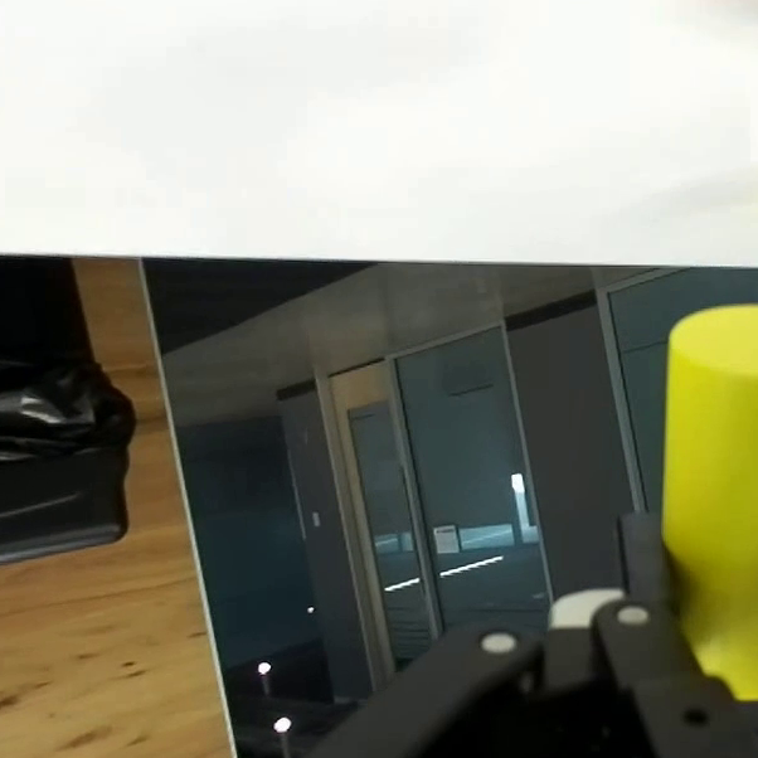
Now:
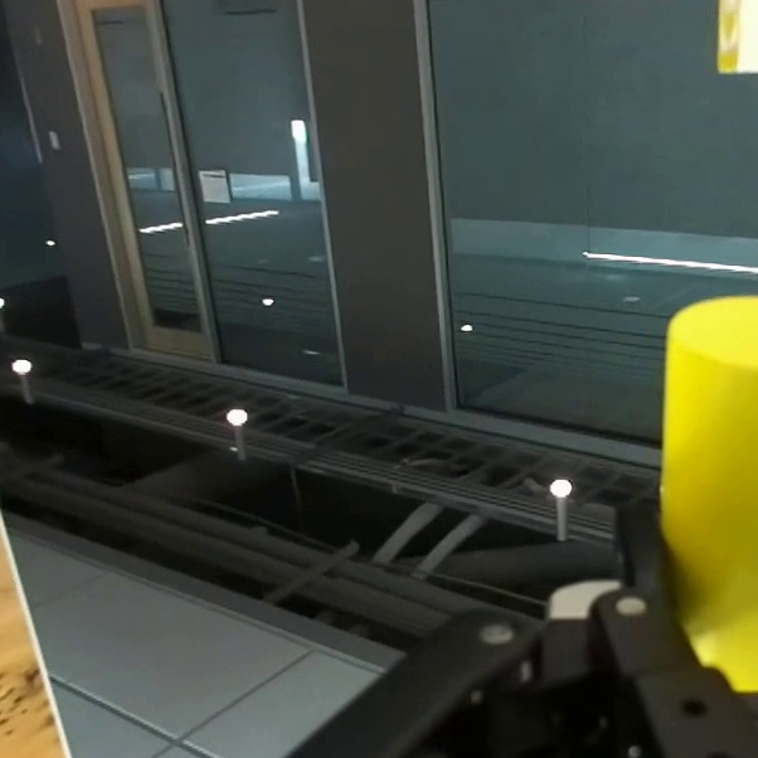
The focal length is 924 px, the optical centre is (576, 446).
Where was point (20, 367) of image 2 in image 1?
[281, 725]
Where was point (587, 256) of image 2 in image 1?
out of view
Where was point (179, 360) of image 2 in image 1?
hidden
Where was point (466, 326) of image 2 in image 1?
hidden
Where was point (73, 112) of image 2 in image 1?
[331, 494]
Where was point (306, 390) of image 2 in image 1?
hidden
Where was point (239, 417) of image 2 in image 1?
out of view
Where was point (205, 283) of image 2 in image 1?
[440, 630]
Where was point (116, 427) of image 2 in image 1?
out of view
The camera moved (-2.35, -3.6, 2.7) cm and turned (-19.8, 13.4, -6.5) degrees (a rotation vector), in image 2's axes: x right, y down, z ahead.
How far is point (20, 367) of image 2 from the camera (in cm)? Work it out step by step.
Match in image 1: (281, 725)
Lens distortion: small
Without the rotation = (281, 725) rotated by (19.8, -13.4, 6.5) degrees = (20, 359)
Parallax in y = 359 − 367 = -8 px, too small to triangulate
Depth ≈ 469.5 cm
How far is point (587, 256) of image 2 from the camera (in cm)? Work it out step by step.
Match in image 1: out of view, so can't triangulate
Depth ≈ 387.0 cm
